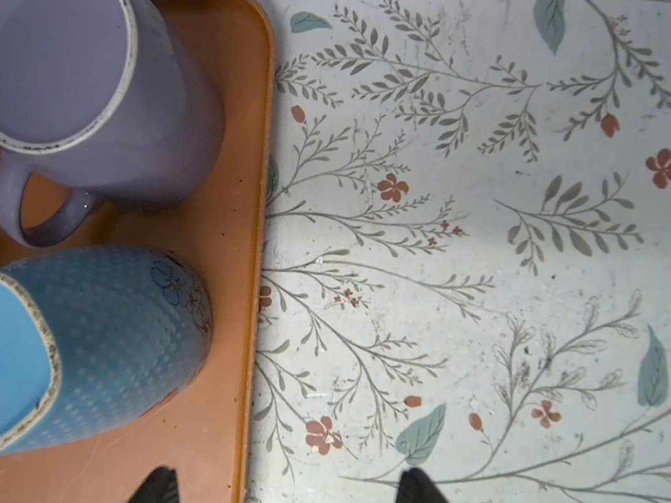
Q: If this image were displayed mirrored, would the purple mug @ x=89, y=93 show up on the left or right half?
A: right
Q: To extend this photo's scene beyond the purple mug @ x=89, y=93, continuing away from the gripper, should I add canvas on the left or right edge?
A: left
